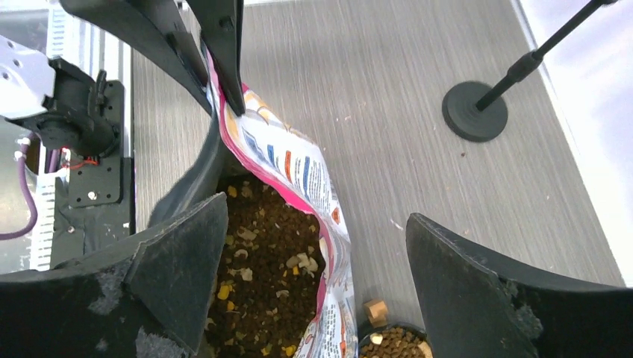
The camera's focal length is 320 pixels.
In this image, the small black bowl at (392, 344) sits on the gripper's right.
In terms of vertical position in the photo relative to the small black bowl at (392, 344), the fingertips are further up.
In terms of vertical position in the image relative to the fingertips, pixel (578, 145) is further up.
